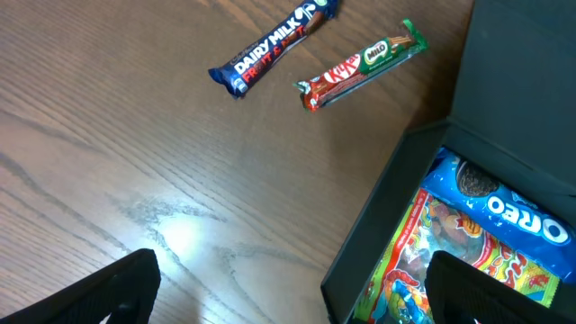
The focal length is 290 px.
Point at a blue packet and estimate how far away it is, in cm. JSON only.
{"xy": [536, 234], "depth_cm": 25.8}
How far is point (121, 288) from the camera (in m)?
0.08
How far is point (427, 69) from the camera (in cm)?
30.0
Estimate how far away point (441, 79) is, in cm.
30.0
